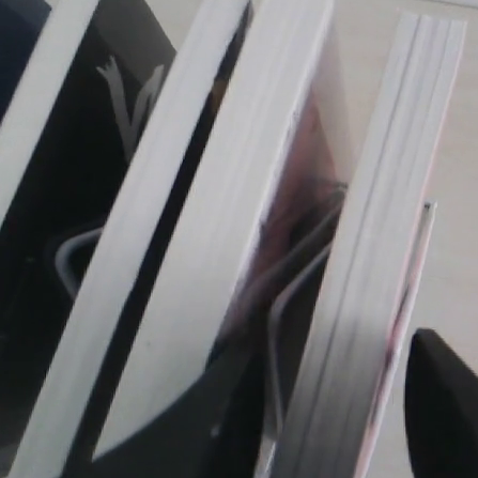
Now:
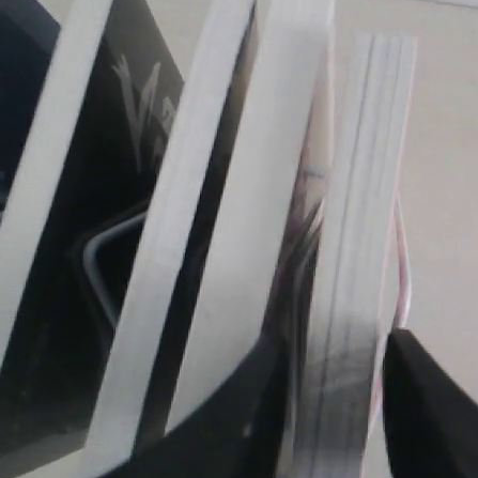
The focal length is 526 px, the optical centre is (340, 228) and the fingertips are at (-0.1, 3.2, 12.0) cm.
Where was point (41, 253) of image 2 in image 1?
[2, 252]
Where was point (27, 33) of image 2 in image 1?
[28, 22]
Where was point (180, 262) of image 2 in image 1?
[139, 263]
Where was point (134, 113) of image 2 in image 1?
[126, 119]
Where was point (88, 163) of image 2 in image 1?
[61, 167]
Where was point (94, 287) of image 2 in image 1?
[68, 291]
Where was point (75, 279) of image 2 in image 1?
[44, 282]
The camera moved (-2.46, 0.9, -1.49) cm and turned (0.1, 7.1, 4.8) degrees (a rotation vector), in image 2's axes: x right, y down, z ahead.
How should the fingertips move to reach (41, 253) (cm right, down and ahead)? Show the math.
Same point in image 1: (2, 252)
Lens distortion: small
Corrected for the turn = (2, 252) rotated by (-0.1, -7.1, -4.8) degrees = (-95, 289)
Shift in x = -95 - 41 = -136 px
Pixels from centre = -95 - 340 = -435 px
Depth = (focal length · move right - pixels from centre · move ahead) / shift = (526 · (-2.46) - (-435) · (-1.49)) / (-136) = (-1293.96 - 648.15) / (-136) = -1942.11 / (-136) = 14.3 cm
Right of the camera = (x - centre x) · depth / focal length = (41 - 340) · 14.3 / 526 = -8.1 cm
Down from the camera = (y - centre y) · depth / focal length = (253 - 228) · 14.3 / 526 = 0.7 cm
Offset = (right, down, depth) - fingertips = (-8.1, 0.7, 14.3) - (-0.1, 3.2, 12.0) = (-8.0, -2.5, 2.3) cm
Between the fingers? no
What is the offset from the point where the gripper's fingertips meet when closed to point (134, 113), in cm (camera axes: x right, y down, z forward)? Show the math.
Same point in image 1: (126, 119)
Lens distortion: small
Corrected for the turn = (126, 119) rotated by (-0.1, -7.1, -4.8) degrees = (37, 135)
Shift in x = 37 - 134 = -97 px
Pixels from centre = 37 - 340 = -303 px
Depth = (focal length · move right - pixels from centre · move ahead) / shift = (526 · (-2.46) - (-303) · (-1.49)) / (-97) = (-1293.96 - 451.47) / (-97) = -1745.43 / (-97) = 18.0 cm
Right of the camera = (x - centre x) · depth / focal length = (134 - 340) · 18.0 / 526 = -7.0 cm
Down from the camera = (y - centre y) · depth / focal length = (113 - 228) · 18.0 / 526 = -3.9 cm
Offset = (right, down, depth) - fingertips = (-7.0, -3.9, 18.0) - (-0.1, 3.2, 12.0) = (-6.9, -7.1, 6.0) cm
Between the fingers? no
